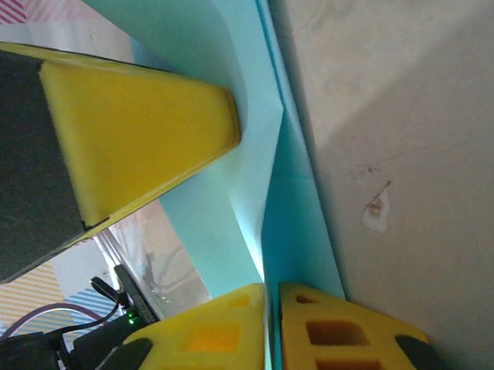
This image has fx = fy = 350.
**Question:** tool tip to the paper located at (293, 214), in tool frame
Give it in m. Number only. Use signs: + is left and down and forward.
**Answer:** (-0.005, -0.028, 0.000)

